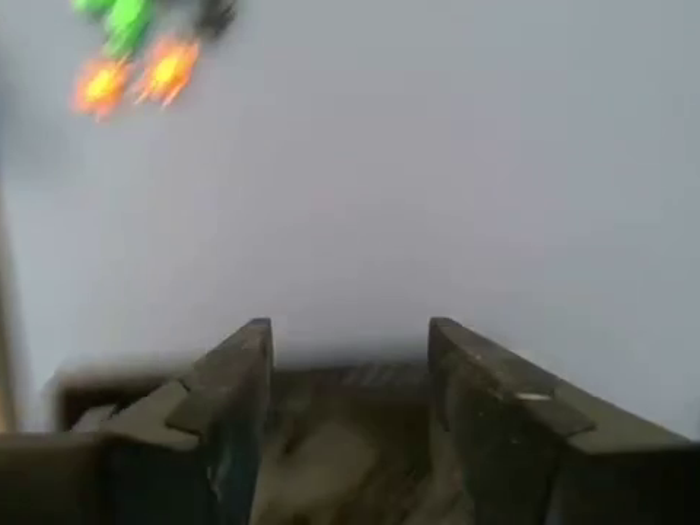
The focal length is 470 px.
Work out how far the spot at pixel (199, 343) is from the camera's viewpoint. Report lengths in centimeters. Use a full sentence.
The z-distance from the camera to the spot at pixel (199, 343) is 21.2 cm.

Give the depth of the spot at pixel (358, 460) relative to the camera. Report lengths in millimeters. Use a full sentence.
The z-distance from the camera to the spot at pixel (358, 460) is 193 mm.

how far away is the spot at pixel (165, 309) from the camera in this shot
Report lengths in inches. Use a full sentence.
The camera sees the spot at pixel (165, 309) at a depth of 8.5 in.

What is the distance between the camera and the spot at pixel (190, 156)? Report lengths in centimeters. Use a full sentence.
Looking through the camera, the spot at pixel (190, 156) is about 22.7 cm away.

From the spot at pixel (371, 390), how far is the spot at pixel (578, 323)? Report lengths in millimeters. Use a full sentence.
The distance separating the spot at pixel (371, 390) and the spot at pixel (578, 323) is roughly 84 mm.

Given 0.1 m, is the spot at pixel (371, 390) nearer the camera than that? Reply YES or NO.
NO

